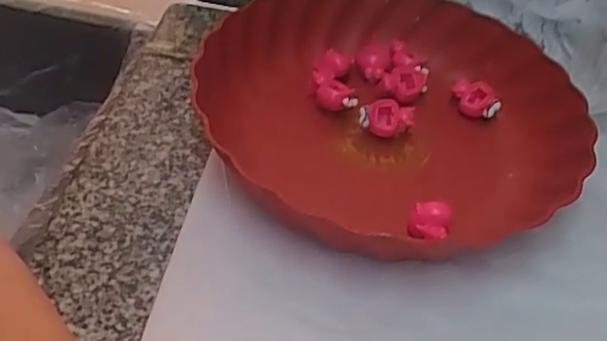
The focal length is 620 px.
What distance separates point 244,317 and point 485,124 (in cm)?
23.4

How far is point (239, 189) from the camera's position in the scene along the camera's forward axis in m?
0.365

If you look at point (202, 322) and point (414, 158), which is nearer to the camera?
point (202, 322)

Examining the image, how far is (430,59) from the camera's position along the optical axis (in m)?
0.465

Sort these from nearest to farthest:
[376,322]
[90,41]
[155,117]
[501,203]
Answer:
1. [376,322]
2. [501,203]
3. [155,117]
4. [90,41]

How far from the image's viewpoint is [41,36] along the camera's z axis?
67.7cm

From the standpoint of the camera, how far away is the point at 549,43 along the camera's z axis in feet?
1.556

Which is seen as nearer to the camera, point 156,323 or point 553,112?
point 156,323

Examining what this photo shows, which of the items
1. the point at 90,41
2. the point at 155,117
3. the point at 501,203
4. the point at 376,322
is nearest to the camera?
the point at 376,322

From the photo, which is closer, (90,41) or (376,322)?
(376,322)

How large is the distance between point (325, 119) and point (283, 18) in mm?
79

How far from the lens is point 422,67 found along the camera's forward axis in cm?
45.4

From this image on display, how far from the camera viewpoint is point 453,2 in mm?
470

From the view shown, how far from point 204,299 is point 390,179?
14.3 centimetres

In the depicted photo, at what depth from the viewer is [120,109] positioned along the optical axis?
16.77 inches

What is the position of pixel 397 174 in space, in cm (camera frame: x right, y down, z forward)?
(6.0, 0.3, 39.5)

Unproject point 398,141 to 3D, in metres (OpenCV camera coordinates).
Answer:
(0.064, -0.019, 0.416)

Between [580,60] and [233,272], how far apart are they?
0.315 meters

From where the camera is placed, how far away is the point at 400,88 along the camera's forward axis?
1.423 feet

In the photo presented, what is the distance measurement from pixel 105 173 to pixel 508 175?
258 mm

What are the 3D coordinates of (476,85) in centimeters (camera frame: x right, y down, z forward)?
(12.3, -6.0, 43.9)

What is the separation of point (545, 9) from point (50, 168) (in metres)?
0.516

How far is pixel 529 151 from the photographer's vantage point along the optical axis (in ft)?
1.345
